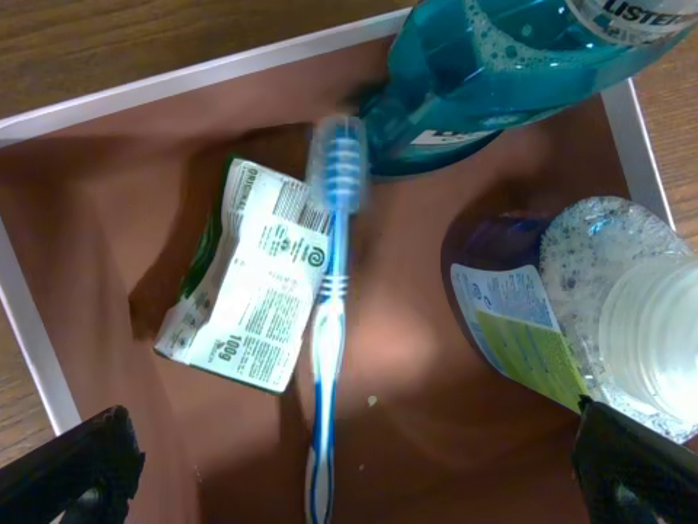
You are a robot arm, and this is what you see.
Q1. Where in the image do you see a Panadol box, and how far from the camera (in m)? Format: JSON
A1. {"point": null, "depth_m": null}

Q2. Looking at this photo, is the spot at 303,370 farther from the camera than the spot at 13,290? Format: JSON
A2. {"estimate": true}

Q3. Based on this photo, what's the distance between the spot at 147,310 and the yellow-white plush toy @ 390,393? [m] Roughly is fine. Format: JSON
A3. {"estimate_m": null}

Q4. Where in the image do you see a blue-white toothbrush, and how far from the camera (in m)? Format: JSON
A4. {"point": [329, 320], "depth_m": 0.20}

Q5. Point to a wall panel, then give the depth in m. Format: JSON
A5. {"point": null, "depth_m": null}

Q6. Quick sanity check: the green-white packet @ 250,277 more than 0.098 m out from the camera? Format: JSON
A6. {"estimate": true}

Q7. Range to the spot at 98,101? [m] Roughly is fine. Format: JSON
A7. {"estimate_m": 0.13}

